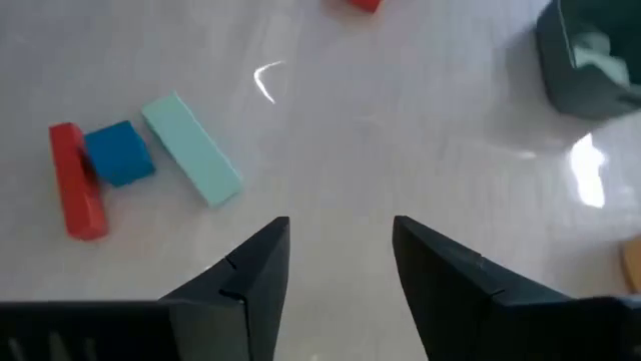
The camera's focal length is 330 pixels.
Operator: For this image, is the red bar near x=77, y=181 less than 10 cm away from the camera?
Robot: Nope.
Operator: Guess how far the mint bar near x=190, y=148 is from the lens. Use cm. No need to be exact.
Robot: 23
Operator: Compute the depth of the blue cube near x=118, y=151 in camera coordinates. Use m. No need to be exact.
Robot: 0.21
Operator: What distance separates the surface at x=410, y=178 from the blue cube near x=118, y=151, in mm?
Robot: 215
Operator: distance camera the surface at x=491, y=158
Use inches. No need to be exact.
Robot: 12
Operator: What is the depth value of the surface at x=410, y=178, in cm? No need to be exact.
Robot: 27
